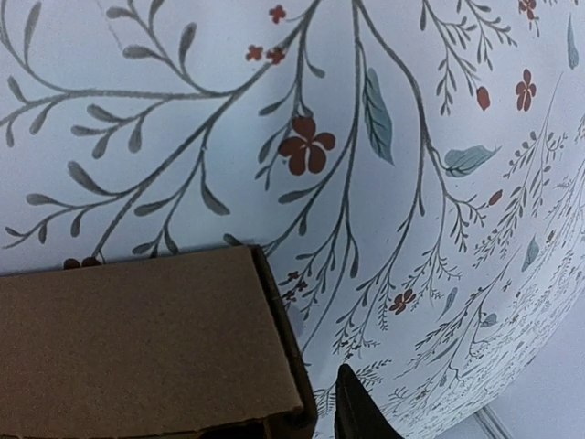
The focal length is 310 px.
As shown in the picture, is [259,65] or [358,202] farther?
[358,202]

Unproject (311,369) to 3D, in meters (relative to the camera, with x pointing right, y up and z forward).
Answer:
(0.008, -0.072, 0.136)

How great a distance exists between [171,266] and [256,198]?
0.095 feet

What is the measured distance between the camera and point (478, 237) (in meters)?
0.127

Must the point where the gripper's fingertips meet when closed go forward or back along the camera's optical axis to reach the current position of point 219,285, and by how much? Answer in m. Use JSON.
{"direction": "back", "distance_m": 0.017}

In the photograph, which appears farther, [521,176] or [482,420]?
[482,420]

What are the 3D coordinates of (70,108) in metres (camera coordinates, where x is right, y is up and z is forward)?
(-0.049, 0.024, 0.054)

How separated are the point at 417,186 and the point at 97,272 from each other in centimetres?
10.1

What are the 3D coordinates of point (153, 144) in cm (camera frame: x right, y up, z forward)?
(-3.2, 1.7, 6.5)

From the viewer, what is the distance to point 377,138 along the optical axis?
0.084 m

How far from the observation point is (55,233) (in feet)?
0.216

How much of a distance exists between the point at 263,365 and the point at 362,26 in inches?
3.26

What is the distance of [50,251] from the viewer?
0.067 metres

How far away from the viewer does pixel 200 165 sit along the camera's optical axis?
0.072m

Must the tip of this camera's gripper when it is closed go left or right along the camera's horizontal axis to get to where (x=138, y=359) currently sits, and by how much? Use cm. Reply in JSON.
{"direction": "left", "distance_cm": 3.6}

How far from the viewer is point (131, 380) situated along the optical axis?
5.5 cm

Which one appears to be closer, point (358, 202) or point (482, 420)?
point (358, 202)

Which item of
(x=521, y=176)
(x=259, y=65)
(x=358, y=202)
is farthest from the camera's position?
(x=521, y=176)

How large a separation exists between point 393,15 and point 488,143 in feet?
0.207

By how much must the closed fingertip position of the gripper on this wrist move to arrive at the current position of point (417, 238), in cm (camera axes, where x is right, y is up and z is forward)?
(4.5, 4.5, 1.8)

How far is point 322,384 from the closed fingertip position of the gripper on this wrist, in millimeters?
66

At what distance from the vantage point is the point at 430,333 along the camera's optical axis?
160 mm

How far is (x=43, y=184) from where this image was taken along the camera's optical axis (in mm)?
59

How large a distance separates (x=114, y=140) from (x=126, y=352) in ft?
0.160

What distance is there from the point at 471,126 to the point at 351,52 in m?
0.054

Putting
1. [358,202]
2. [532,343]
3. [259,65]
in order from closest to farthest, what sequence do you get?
[259,65] < [358,202] < [532,343]

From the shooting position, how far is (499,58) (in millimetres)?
83
